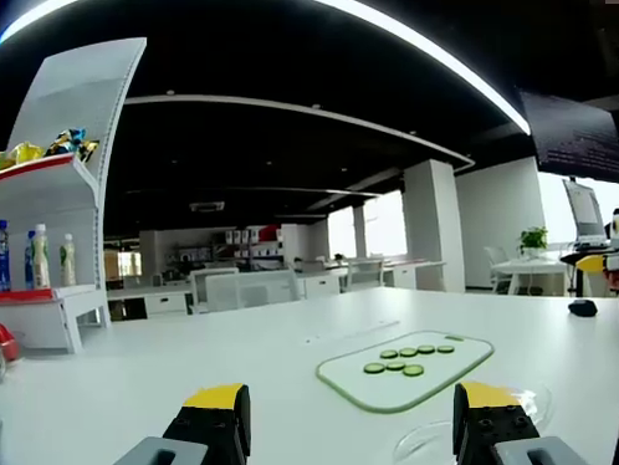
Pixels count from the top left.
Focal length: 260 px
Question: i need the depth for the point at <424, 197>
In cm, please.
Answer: 440.1

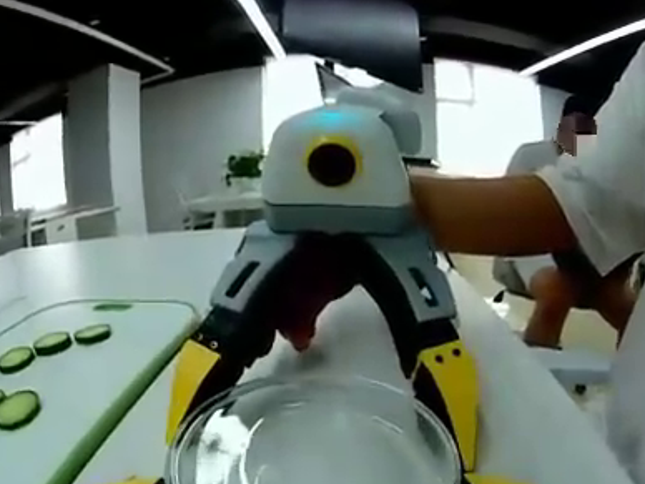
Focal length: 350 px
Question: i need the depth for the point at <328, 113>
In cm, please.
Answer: 16.7

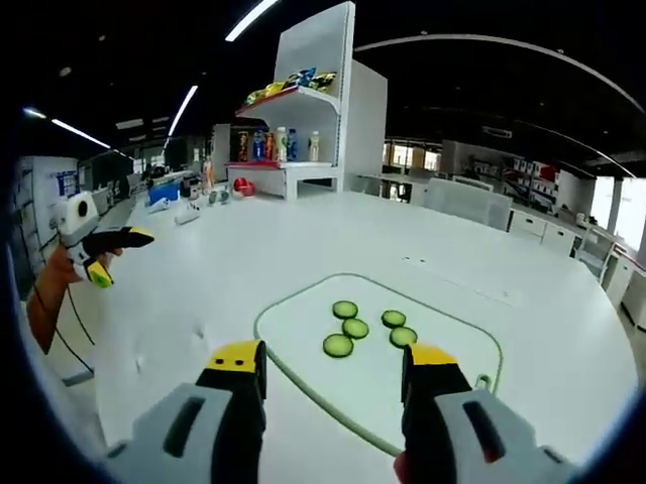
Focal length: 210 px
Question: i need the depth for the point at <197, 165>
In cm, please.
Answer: 521.1

